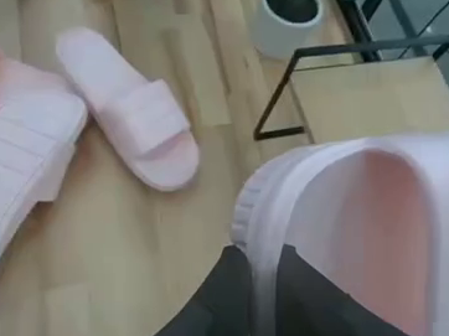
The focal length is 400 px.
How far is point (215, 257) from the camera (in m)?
0.502
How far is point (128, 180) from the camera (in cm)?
51.9
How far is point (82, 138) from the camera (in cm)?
53.0
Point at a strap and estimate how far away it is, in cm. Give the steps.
Pixel: (143, 115)
Edge pixels: (111, 138), (175, 102)
Span in the image = √((175 - 111)² + (138 - 102)²) = 73 px
True span ≈ 9.0 cm
Distance from the camera = focal length × true span / span in the image = 400 × 9.0 / 73 = 49.3 cm
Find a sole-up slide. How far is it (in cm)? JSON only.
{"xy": [10, 174], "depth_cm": 43.4}
